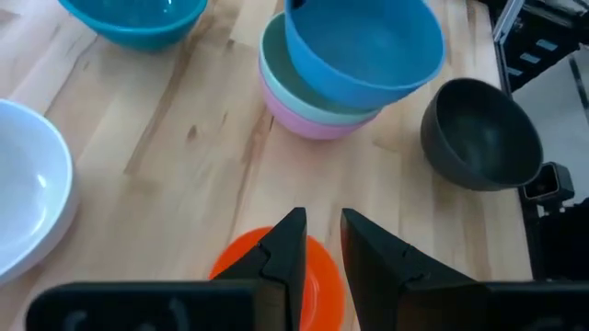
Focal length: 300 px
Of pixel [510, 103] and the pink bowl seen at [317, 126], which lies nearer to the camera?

pink bowl seen at [317, 126]

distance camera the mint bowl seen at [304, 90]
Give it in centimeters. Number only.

28.4

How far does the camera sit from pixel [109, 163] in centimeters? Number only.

29.7

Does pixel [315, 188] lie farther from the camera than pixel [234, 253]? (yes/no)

Yes

